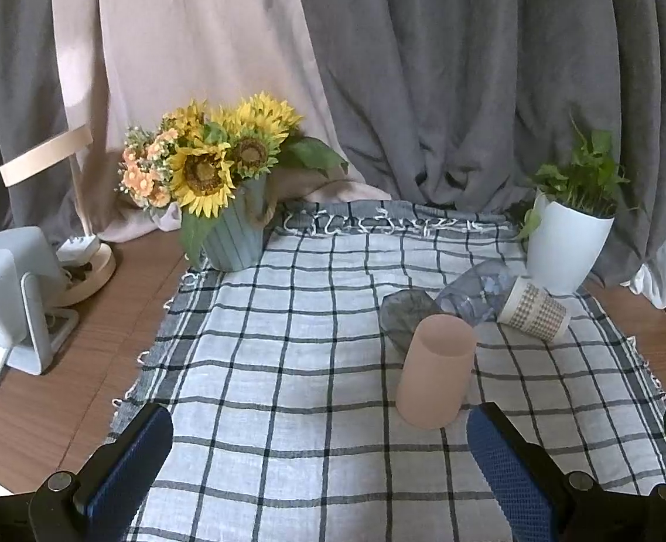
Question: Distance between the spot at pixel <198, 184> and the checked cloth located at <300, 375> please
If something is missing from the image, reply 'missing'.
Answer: 0.265 metres.

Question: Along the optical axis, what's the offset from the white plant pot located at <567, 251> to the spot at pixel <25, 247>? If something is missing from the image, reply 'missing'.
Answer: -0.110 metres.

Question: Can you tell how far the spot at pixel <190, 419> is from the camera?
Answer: 0.352 metres.

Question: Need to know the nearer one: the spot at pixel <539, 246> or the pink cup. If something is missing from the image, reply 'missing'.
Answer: The pink cup.

